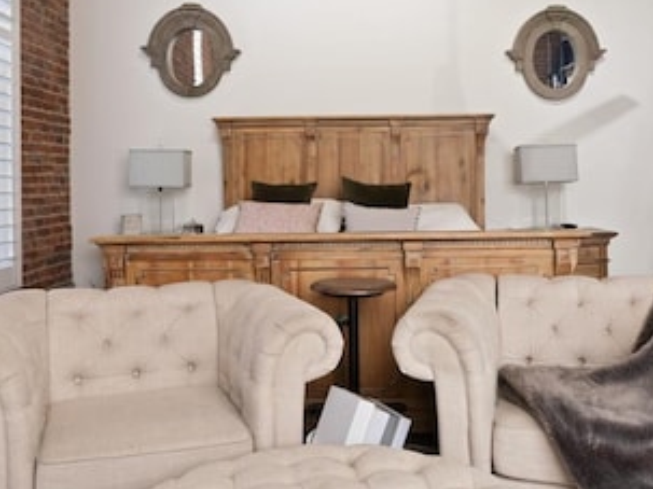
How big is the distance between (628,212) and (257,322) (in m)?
4.04

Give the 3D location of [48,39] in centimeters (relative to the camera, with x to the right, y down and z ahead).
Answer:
(-199, -148, 518)

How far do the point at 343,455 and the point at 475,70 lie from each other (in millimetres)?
4113

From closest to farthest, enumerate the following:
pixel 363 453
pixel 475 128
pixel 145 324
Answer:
1. pixel 363 453
2. pixel 145 324
3. pixel 475 128

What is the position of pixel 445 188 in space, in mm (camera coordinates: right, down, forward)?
(878, -419, 5282)

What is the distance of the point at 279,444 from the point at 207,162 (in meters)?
3.58

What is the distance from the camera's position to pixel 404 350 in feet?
7.37

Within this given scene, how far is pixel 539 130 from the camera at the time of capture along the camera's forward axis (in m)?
5.44

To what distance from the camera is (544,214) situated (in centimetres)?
542

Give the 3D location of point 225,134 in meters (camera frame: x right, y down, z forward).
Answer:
(-0.75, -0.83, 5.40)

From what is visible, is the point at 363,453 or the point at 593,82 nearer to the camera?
the point at 363,453

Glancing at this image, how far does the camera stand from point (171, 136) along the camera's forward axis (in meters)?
5.54

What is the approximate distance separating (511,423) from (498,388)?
29cm

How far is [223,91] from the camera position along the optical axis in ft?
18.0

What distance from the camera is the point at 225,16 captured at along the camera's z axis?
18.0 feet

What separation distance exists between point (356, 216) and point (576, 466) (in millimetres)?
2663

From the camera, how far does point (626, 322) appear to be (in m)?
2.66

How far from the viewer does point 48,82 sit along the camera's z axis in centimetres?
519

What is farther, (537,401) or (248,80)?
(248,80)

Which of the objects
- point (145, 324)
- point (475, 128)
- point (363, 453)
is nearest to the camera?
point (363, 453)

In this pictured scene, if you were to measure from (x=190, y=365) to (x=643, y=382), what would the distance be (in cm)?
154

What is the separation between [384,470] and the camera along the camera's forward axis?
5.96 feet
